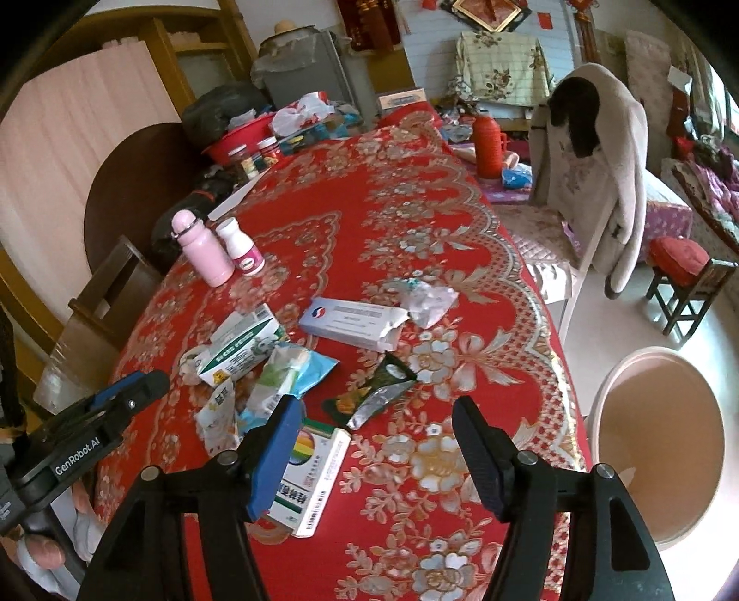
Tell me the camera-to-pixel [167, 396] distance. About 35.6 cm.
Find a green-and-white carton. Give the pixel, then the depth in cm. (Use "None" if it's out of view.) [245, 346], 31.0 cm
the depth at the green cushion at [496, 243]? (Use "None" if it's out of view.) None
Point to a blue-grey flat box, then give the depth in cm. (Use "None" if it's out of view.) [351, 319], 31.8 cm
